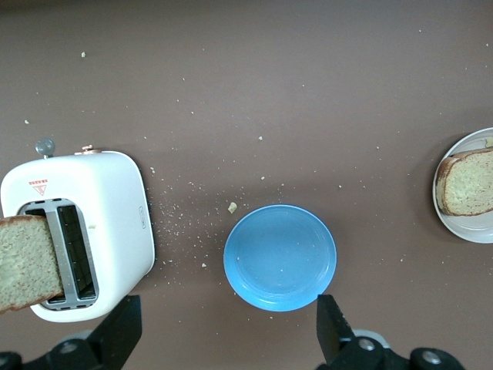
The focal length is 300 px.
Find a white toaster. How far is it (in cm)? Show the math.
Position in the image: (100, 208)
Edges: (63, 156), (100, 316)
Size in pixels = sqrt((100 - 63)^2 + (316 - 156)^2) = 164 px
Actual size: about 21.7 cm
Distance from the camera = focal length * actual size / size in pixels = 300 * 21.7 / 164 = 39.7 cm
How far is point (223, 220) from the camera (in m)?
0.541
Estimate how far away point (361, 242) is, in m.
0.542
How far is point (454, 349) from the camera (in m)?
0.571
